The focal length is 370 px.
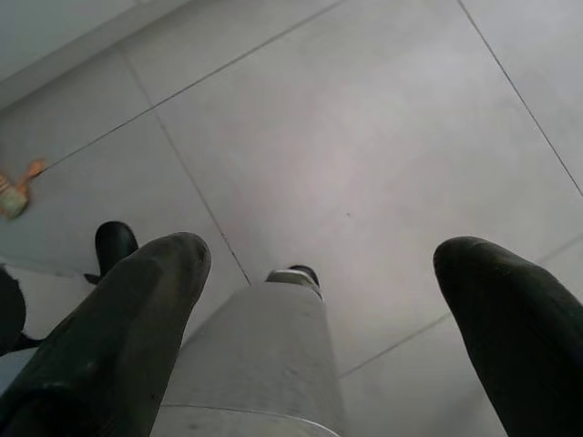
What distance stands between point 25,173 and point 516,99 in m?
0.864

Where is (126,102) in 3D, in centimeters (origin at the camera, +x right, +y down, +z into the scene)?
(-29.1, -19.7, 64.5)

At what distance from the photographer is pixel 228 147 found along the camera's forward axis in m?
0.635

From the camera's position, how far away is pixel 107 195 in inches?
25.26

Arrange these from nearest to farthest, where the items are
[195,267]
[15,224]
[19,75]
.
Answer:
[195,267] < [19,75] < [15,224]

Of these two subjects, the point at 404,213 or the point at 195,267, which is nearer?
the point at 195,267

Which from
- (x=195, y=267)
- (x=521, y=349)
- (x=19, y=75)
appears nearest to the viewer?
(x=521, y=349)

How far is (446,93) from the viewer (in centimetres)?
62.8

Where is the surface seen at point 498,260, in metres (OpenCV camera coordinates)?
(0.045, 0.010, 0.079)

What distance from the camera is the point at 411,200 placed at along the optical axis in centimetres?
62.2

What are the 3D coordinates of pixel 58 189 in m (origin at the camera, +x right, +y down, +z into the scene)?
(-0.410, -0.044, 0.645)

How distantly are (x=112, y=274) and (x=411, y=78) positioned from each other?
0.654 meters

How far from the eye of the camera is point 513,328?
0.226 ft

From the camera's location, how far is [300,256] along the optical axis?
62.5cm

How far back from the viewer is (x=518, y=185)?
62.1 cm

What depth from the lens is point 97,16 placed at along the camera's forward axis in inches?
21.11

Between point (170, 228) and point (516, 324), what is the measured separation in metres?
0.620

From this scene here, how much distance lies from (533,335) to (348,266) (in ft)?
1.850

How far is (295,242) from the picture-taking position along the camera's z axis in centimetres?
62.6

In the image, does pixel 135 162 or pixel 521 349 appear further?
pixel 135 162

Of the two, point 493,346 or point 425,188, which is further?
point 425,188

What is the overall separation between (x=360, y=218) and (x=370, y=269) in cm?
8.6

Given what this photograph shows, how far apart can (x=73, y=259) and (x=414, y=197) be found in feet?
1.970
